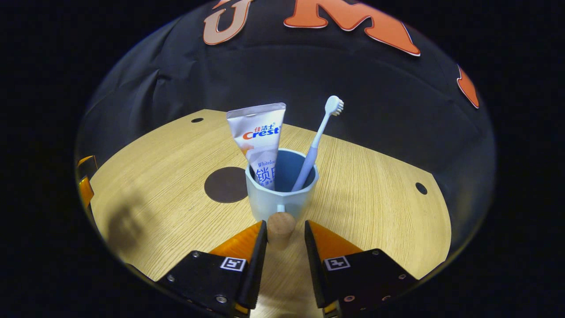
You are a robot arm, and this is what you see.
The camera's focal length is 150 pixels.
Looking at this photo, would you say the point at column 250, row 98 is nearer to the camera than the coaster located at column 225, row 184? no
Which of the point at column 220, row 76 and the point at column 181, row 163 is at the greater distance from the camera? the point at column 220, row 76
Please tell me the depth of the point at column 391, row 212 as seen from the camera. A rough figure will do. 214 millimetres
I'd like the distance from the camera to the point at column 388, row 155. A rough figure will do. 372 millimetres
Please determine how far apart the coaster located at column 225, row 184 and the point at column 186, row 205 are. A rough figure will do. 88 millimetres
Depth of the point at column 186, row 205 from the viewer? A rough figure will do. 192 millimetres
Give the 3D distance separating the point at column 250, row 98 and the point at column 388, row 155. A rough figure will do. 540 millimetres
